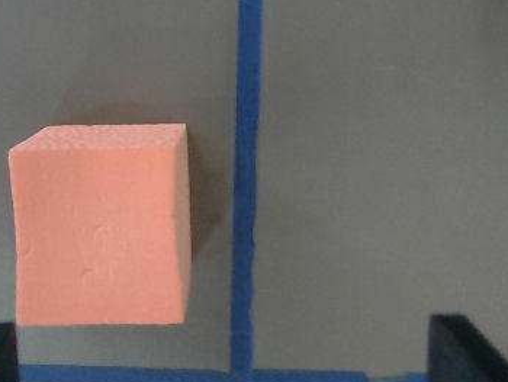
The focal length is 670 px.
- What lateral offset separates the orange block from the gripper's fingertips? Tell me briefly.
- About 0.036 m left, I think.
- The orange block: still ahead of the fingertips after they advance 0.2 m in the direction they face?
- no
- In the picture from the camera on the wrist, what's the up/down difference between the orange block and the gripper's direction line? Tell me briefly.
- Target offset 0.017 m up.
